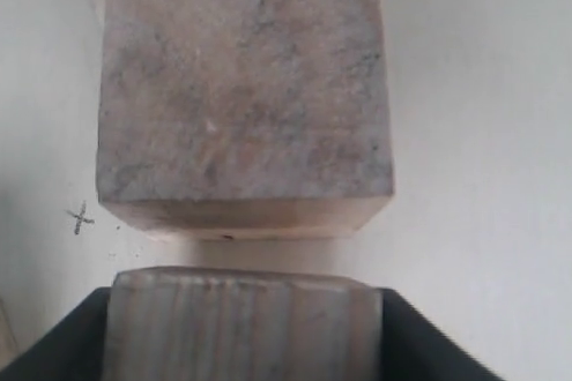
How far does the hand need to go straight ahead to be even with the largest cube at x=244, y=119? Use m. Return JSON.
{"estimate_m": 0.012}
